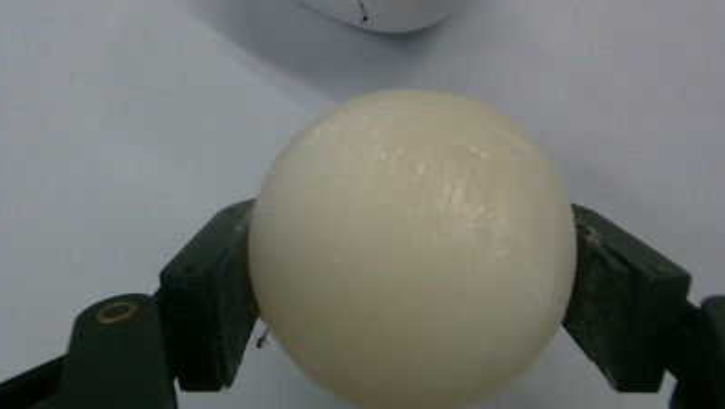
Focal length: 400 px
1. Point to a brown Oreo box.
No brown Oreo box in view, so I can't say.
